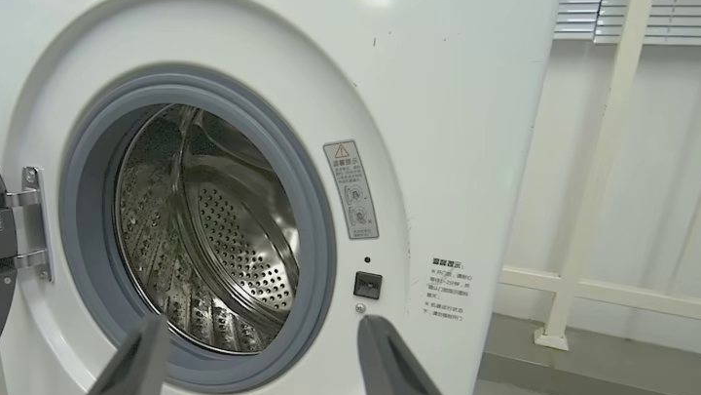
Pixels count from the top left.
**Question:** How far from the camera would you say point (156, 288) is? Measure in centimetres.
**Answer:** Around 57.1 cm.

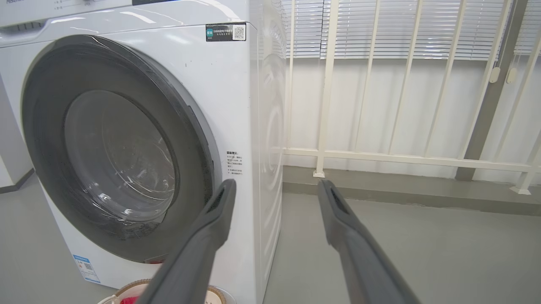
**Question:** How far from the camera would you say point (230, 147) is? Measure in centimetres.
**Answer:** Around 36.0 cm.

